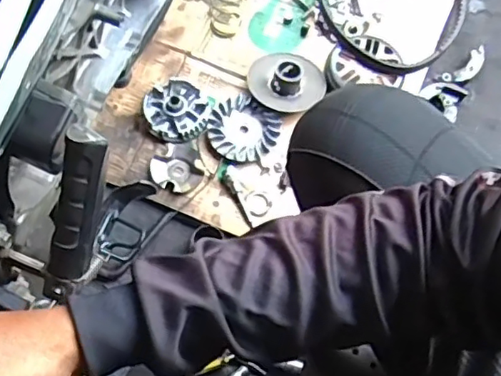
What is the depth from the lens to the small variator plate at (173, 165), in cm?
85.0
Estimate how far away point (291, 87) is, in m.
0.860
